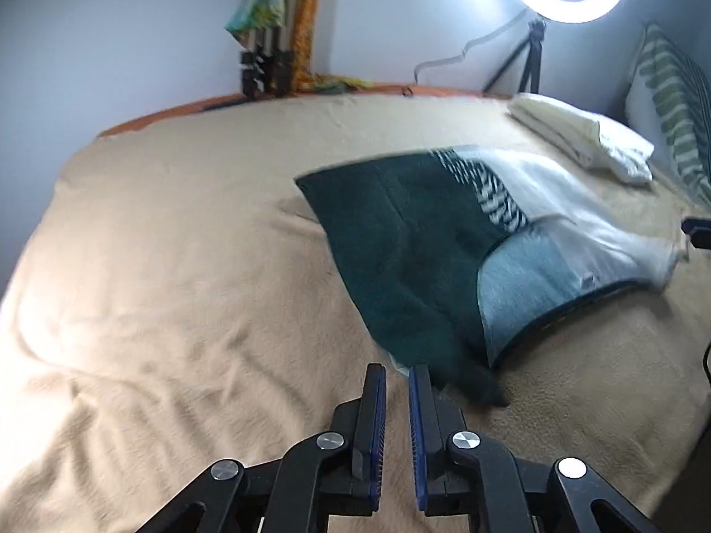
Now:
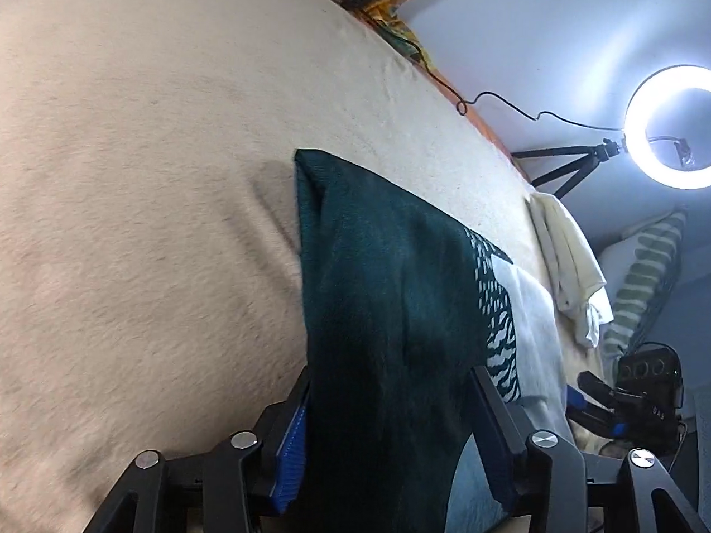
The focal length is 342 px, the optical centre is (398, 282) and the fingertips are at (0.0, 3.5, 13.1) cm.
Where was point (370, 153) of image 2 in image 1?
[341, 159]
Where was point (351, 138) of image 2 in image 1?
[324, 160]
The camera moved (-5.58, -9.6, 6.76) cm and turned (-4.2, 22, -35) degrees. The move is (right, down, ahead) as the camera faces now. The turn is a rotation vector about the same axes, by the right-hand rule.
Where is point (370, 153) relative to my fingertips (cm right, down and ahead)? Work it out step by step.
Match in image 1: (341, 159)
Lens distortion: small
Without the rotation = (341, 159) rotated by (4.2, -22, 35) degrees = (301, 63)
Parallax in y = 63 - 153 = -90 px
Pixels from centre = 63 - 282 = -219 px
Depth = (focal length * move down - pixels from centre * move ahead) / parallax = (342 * (-9.6) - (-219) * 6.76) / (-90) = (-3283.2 - (-1480.44)) / (-90) = -1802.76 / (-90) = 20.0 cm
Right of the camera: about -1.7 cm
Down from the camera: about -8.0 cm
Offset = (right, down, depth) - fingertips = (-1.7, -8.0, 20.0) - (0.0, 3.5, 13.1) = (-1.7, -11.5, 6.9) cm
Between the fingers? no
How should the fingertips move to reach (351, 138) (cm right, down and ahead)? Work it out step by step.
Match in image 1: (324, 160)
Lens distortion: small
Without the rotation = (324, 160) rotated by (4.2, -22, 35) degrees = (284, 48)
Parallax in y = 48 - 138 = -90 px
Pixels from centre = 48 - 282 = -234 px
Depth = (focal length * move down - pixels from centre * move ahead) / parallax = (342 * (-9.6) - (-234) * 6.76) / (-90) = (-3283.2 - (-1581.84)) / (-90) = -1701.36 / (-90) = 18.9 cm
Right of the camera: about -2.7 cm
Down from the camera: about -8.6 cm
Offset = (right, down, depth) - fingertips = (-2.7, -8.6, 18.9) - (0.0, 3.5, 13.1) = (-2.7, -12.1, 5.8) cm
Between the fingers? no
